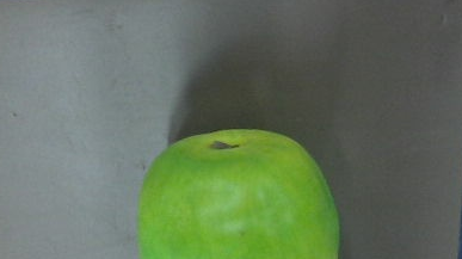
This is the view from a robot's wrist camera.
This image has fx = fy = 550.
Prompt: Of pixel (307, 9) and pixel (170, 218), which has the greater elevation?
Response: Pixel (170, 218).

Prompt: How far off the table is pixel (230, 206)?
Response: Around 67 mm.

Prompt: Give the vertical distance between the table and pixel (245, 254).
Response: Around 74 mm.

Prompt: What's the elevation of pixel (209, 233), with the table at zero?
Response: Around 71 mm.

